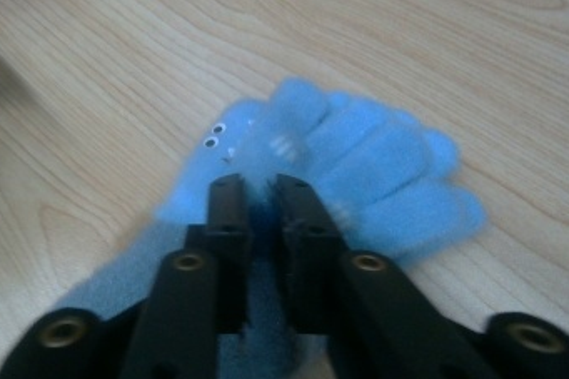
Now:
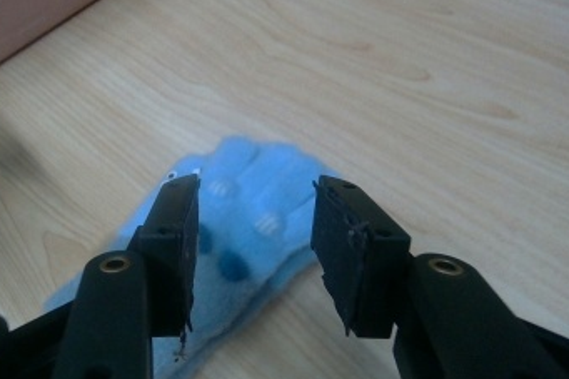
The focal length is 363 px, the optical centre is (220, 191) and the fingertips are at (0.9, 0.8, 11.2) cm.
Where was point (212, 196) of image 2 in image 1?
[276, 157]
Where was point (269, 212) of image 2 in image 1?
[343, 201]
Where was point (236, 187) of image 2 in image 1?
[307, 153]
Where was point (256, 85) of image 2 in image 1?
[321, 15]
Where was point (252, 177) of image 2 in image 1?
[327, 143]
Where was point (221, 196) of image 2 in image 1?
[288, 160]
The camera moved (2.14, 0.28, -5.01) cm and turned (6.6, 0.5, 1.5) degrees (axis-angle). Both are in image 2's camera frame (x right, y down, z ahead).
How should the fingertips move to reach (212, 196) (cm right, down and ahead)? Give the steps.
Same point in image 1: (276, 157)
Lens distortion: small
Without the rotation = (276, 157) rotated by (-6.6, -0.5, -1.5) degrees = (272, 198)
Disparity in x = 272 - 212 = 60 px
Pixels from centre = 272 - 220 = 52 px
Depth = (focal length * move right - pixels from centre * move ahead) / disparity = (363 * 2.14 - 52 * (-5.01)) / 60 = (776.82 - (-260.52)) / 60 = 1037.34 / 60 = 17.3 cm
Right of the camera = (x - centre x) * depth / focal length = (212 - 220) * 17.3 / 363 = -0.4 cm
Down from the camera = (y - centre y) * depth / focal length = (196 - 191) * 17.3 / 363 = 0.2 cm
Offset = (right, down, depth) - fingertips = (-0.4, 0.2, 17.3) - (0.9, 0.8, 11.2) = (-1.3, -0.6, 6.1) cm
Between the fingers? no
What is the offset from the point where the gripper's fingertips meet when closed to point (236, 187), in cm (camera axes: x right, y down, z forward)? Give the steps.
Same point in image 1: (307, 153)
Lens distortion: small
Without the rotation = (307, 153) rotated by (-6.6, -0.5, -1.5) degrees = (303, 193)
Disparity in x = 303 - 236 = 67 px
Pixels from centre = 303 - 220 = 83 px
Depth = (focal length * move right - pixels from centre * move ahead) / disparity = (363 * 2.14 - 83 * (-5.01)) / 67 = (776.82 - (-415.83)) / 67 = 1192.65 / 67 = 17.8 cm
Right of the camera = (x - centre x) * depth / focal length = (236 - 220) * 17.8 / 363 = 0.8 cm
Down from the camera = (y - centre y) * depth / focal length = (187 - 191) * 17.8 / 363 = -0.2 cm
Offset = (right, down, depth) - fingertips = (0.8, -0.2, 17.8) - (0.9, 0.8, 11.2) = (-0.1, -1.0, 6.6) cm
Between the fingers? no
